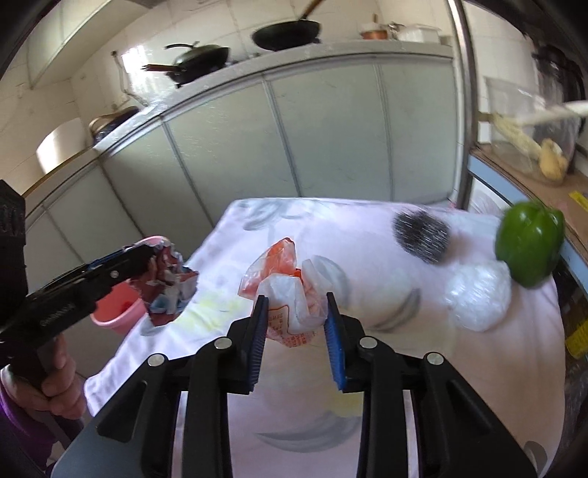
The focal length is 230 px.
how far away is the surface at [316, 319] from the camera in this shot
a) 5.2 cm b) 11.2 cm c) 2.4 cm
b)
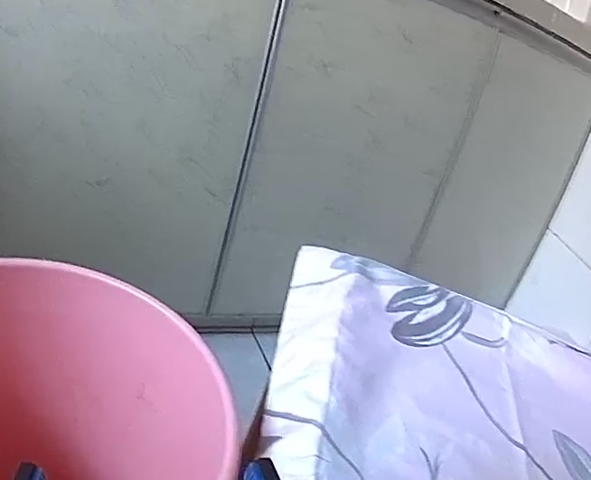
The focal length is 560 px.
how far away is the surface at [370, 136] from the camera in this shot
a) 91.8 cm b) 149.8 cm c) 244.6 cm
a)
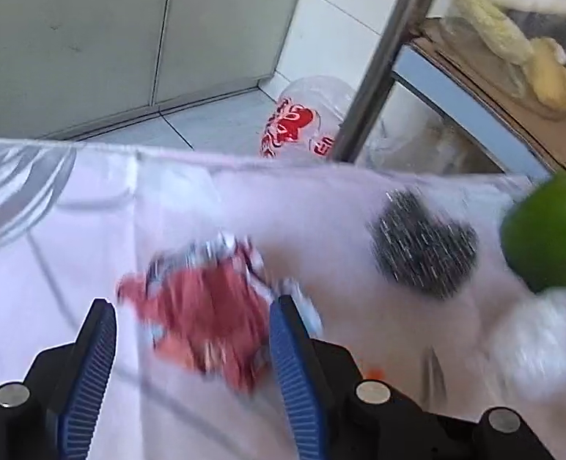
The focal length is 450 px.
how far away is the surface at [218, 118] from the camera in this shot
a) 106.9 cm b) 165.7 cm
a)
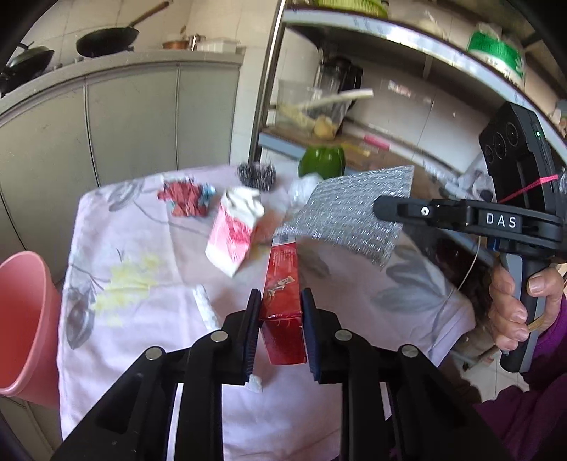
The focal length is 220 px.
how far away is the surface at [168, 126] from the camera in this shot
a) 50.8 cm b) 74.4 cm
b)
